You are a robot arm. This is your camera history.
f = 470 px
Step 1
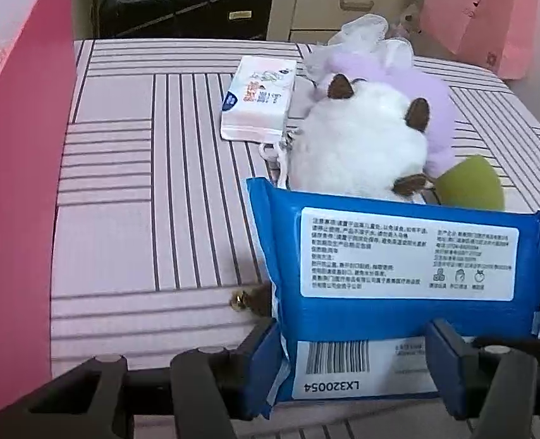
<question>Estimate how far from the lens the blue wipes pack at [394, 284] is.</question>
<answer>approx. 16.4cm</answer>
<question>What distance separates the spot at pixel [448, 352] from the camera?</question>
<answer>approx. 11.6cm</answer>
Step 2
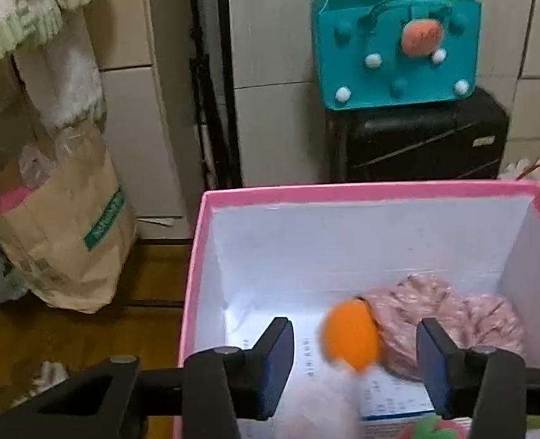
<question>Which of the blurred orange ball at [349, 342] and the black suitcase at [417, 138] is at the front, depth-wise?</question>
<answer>the blurred orange ball</answer>
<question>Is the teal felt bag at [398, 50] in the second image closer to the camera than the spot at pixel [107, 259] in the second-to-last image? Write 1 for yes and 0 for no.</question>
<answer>0</answer>
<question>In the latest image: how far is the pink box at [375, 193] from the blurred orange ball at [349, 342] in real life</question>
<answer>approx. 8.7cm</answer>
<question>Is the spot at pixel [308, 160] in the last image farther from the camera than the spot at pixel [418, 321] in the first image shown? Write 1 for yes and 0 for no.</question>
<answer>1</answer>
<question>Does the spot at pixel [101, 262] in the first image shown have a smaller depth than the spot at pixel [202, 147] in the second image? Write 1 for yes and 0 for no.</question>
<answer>1</answer>
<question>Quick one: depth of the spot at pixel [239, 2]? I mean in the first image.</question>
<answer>approx. 85.0cm</answer>
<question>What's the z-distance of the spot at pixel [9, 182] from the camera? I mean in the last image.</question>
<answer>approx. 91.7cm</answer>
